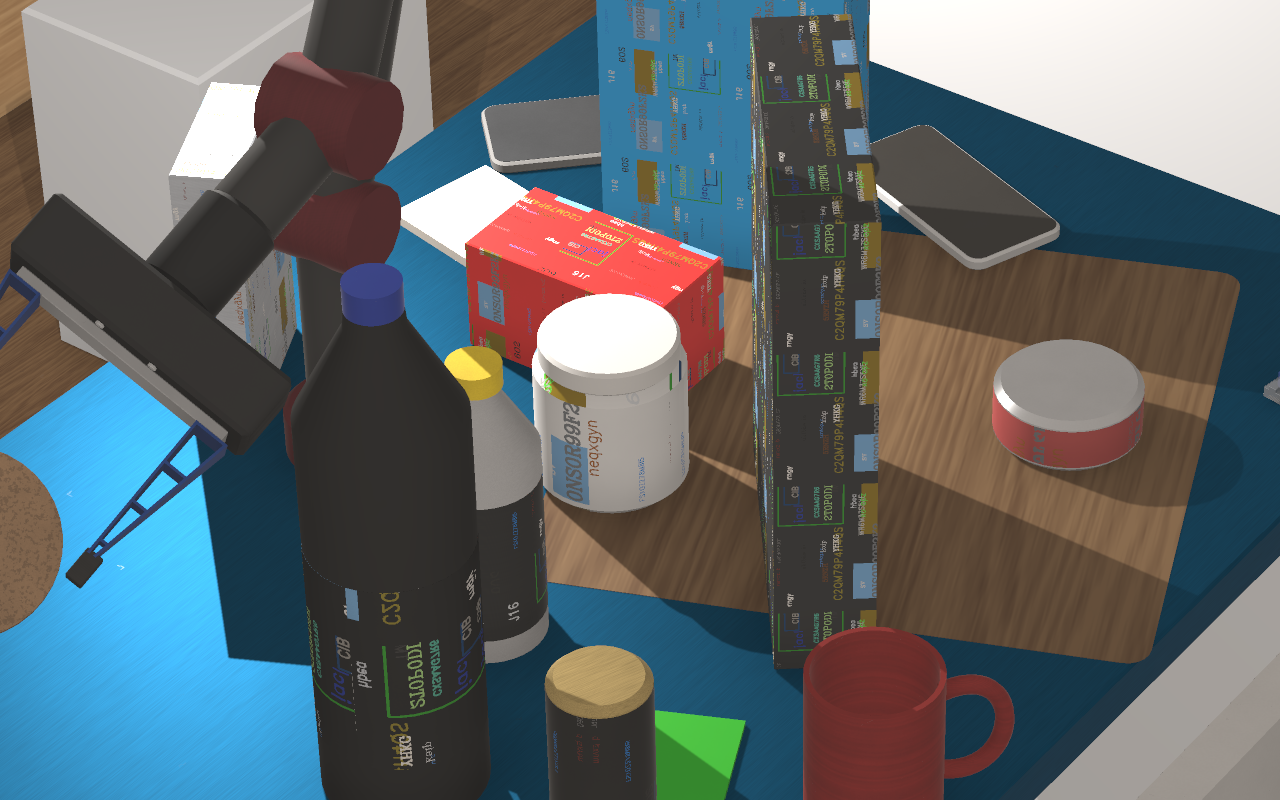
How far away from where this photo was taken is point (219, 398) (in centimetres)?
225.4

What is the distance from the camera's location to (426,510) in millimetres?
2175

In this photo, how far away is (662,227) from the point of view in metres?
2.679

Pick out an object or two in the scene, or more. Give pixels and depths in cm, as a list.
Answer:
- bottle [391, 557]: 218.5 cm
- can [1068, 405]: 250.7 cm

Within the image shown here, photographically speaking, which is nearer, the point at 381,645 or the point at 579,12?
the point at 381,645

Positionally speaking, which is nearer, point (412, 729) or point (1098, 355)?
point (412, 729)

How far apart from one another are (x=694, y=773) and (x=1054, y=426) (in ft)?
1.064

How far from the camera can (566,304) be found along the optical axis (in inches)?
98.00

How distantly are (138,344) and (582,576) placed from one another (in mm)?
320

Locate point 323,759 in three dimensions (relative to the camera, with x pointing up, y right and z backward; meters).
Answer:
(-0.184, -0.162, -2.298)

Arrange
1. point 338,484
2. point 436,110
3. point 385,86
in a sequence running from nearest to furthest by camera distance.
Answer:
point 338,484
point 385,86
point 436,110

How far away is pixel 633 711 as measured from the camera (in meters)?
2.164

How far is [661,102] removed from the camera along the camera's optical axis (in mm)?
2625

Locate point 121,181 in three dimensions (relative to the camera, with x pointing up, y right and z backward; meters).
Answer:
(0.193, -0.459, -3.978)

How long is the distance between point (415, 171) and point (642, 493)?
375 mm

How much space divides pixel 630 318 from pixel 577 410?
65 millimetres

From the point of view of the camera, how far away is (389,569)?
7.183 feet

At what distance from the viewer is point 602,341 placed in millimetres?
2461
